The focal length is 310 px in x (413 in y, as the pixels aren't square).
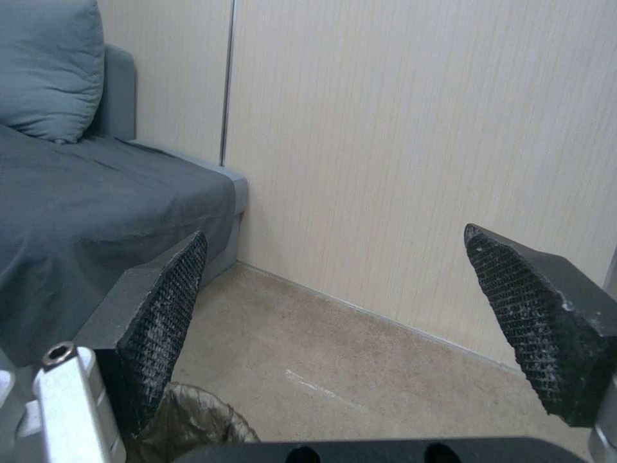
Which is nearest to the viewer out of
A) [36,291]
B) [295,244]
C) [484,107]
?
[36,291]

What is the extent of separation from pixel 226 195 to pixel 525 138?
2.957 ft

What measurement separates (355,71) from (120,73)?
36.32 inches

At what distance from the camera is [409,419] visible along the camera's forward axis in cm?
75.3

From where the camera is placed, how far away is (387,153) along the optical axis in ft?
3.272

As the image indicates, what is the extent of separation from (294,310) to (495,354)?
66.5 cm

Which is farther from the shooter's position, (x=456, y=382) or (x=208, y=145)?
(x=208, y=145)

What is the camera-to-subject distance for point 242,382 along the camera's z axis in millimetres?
752

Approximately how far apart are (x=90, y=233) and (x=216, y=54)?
28.39 inches

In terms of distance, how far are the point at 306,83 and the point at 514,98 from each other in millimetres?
608

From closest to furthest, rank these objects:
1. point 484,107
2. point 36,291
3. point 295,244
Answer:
point 36,291 < point 484,107 < point 295,244

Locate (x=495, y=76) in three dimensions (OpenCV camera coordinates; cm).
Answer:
(51.0, -32.8, 86.5)

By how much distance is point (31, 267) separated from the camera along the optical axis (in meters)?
0.517

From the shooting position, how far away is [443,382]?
2.938 feet

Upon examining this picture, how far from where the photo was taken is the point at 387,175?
101.3 cm

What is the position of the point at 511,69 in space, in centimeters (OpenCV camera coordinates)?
(54.7, -33.6, 85.0)

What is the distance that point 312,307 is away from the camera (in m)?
1.099

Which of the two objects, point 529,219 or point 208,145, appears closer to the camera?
point 529,219

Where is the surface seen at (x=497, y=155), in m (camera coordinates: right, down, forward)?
(0.537, -0.169, 0.898)

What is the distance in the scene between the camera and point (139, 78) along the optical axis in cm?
126.3

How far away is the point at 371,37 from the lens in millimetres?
942

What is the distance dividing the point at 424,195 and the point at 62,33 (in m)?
1.295
